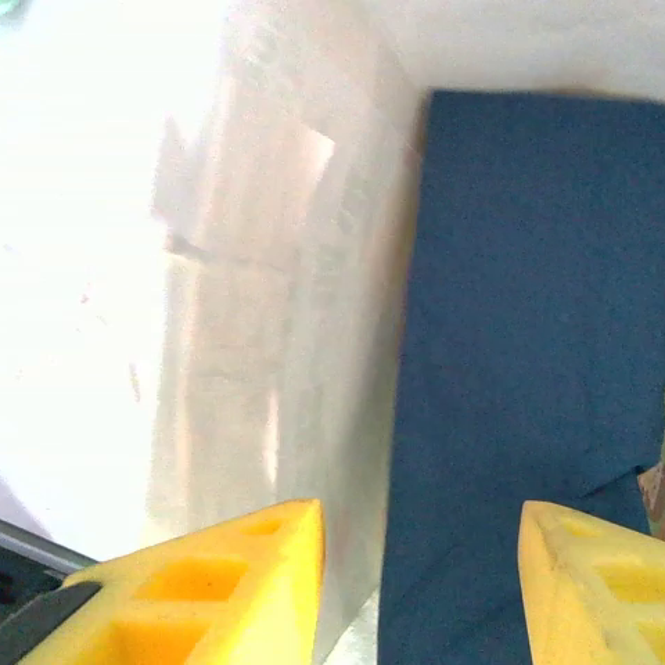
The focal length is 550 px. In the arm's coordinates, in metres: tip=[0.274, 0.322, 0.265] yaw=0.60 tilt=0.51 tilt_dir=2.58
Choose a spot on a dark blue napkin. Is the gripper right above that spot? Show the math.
Dark blue napkin: pixel (542, 306)
Spot straight below the gripper: (507, 385)
Gap right in the image ≈ 0.020 m
Gap up in the image ≈ 0.042 m
Image right, in the arm's axes = (cos(yaw), sin(yaw)) = (cos(0.60), sin(0.60)) = (0.825, 0.565)
Image up, in the arm's axes = (-sin(yaw), cos(yaw)) = (-0.565, 0.825)
Move = gap right × image right + gap up × image up = 0.020 × (0.825, 0.565) + 0.042 × (-0.565, 0.825) = (-0.007, 0.046) m
Target = tip + move = (0.274, 0.322) + (-0.007, 0.046) = (0.267, 0.368) m
Length of the move = √((-0.007)² + 0.046²) = 0.047 m
Lined up (within 0.02 m)? 0.047 ≥ 0.02, so no
